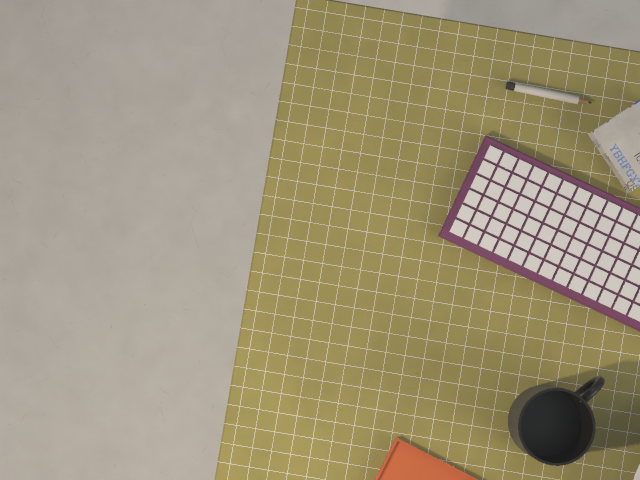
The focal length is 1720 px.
**What depth does the camera see the pen at (545, 93) at (feet)?**
6.6 feet

**How far does the mug at (554, 422) lie from the point of view of this shot (feet)?**
6.6 feet

**what is distance of the spot at (398, 161) to the camera
Use feet.**
6.6 feet

**Which of the spot at (165, 80) or the spot at (509, 253) is the shorter distance from the camera?**
the spot at (509, 253)

**Estimate depth: the spot at (556, 243). Use feet.**
6.5 feet

**What's the distance from my viewpoint to the spot at (417, 246) (feet)?**
6.6 feet

**Distance of the spot at (587, 423) from the lens (feet)?**
6.4 feet

**In this picture, how far from the camera is the spot at (589, 60) (feet)?**
6.6 feet

